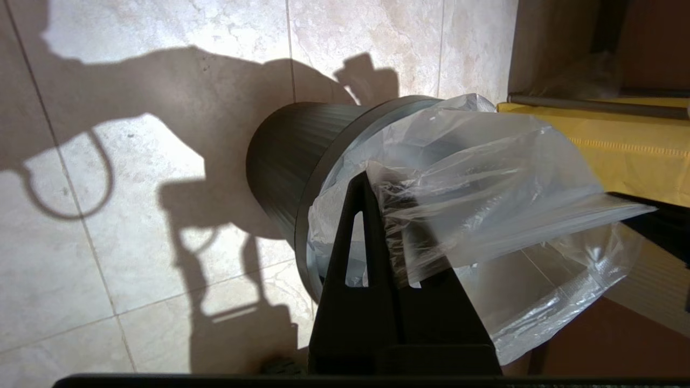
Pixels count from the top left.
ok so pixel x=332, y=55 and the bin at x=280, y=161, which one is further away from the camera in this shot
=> Pixel x=332, y=55.
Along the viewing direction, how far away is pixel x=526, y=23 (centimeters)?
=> 74.5 cm.
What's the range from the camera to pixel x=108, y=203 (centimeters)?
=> 47.6 cm.
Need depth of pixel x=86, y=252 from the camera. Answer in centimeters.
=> 47.8 cm.
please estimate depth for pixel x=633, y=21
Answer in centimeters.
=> 78.6 cm.
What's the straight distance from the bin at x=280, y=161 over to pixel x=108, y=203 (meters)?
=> 0.255 m.
